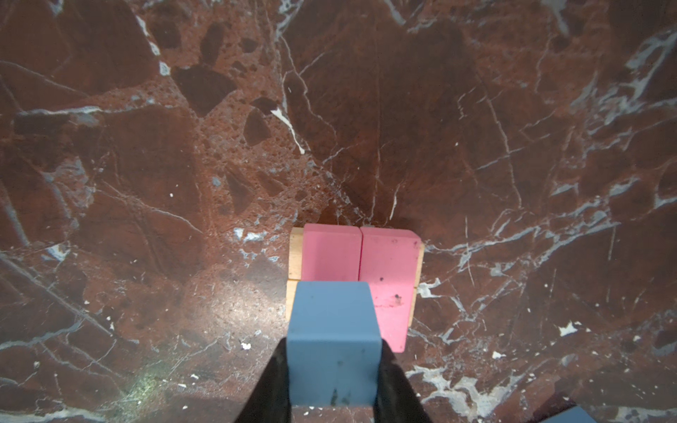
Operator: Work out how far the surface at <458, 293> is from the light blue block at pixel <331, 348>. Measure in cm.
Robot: 11.5 cm
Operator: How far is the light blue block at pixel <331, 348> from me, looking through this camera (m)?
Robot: 0.077 m
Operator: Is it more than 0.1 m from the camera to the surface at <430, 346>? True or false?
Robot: true
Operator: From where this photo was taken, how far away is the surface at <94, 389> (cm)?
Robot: 16.2 cm
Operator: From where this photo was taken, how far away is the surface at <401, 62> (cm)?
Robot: 12.7 cm
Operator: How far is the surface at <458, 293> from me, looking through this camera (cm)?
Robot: 15.5 cm
